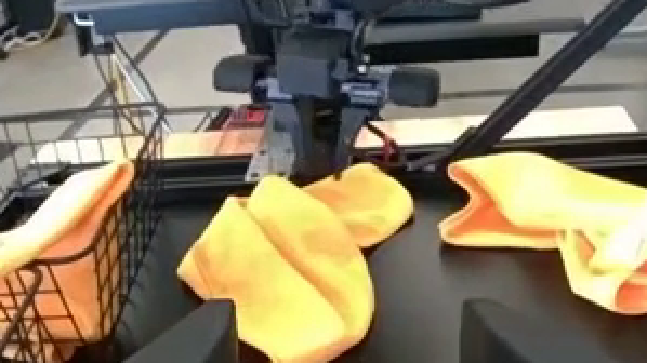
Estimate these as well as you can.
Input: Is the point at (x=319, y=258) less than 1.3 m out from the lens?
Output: Yep.
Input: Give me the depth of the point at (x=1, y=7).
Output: 465.1 cm.
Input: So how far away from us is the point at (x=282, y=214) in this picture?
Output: 66.1 cm.
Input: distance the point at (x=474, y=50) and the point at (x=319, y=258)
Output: 53.8 cm.
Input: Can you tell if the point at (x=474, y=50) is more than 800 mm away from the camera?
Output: Yep.
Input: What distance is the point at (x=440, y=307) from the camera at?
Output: 59.2 cm.
